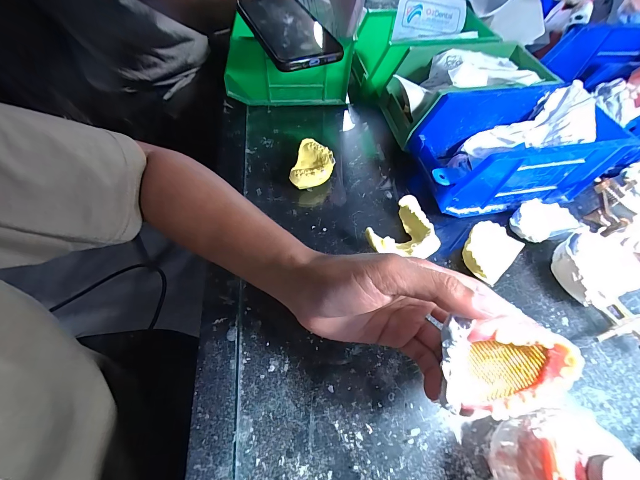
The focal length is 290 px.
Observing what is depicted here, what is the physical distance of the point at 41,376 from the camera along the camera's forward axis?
22.5 centimetres

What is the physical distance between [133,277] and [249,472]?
106.7 centimetres

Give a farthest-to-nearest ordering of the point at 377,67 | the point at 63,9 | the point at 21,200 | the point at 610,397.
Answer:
the point at 63,9 > the point at 377,67 > the point at 610,397 > the point at 21,200

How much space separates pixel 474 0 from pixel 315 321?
460mm

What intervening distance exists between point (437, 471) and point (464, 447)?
2.7 cm

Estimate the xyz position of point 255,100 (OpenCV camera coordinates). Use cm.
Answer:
(-9.2, -19.8, 41.5)

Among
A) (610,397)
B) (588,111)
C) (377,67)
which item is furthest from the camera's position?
(377,67)

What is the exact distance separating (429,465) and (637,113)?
405 millimetres

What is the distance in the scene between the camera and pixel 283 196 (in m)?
0.329

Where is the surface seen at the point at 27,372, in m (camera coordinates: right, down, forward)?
(-0.213, 0.096, 0.214)

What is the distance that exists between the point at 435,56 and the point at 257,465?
1.400 feet

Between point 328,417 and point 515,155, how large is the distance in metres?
0.258

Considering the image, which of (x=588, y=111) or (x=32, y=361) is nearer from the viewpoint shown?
(x=32, y=361)

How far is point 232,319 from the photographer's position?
0.257 meters

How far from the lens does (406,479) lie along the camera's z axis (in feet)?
0.655

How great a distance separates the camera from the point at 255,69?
0.379 metres

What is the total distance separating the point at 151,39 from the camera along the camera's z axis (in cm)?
70.2

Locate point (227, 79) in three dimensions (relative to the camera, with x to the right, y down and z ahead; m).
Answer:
(-0.126, -0.220, 0.401)

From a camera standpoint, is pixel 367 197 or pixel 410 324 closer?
pixel 410 324

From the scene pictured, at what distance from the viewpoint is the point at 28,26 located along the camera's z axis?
70.5cm

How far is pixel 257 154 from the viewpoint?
36.4 centimetres

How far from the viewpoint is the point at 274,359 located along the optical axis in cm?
23.8

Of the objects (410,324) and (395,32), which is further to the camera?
(395,32)
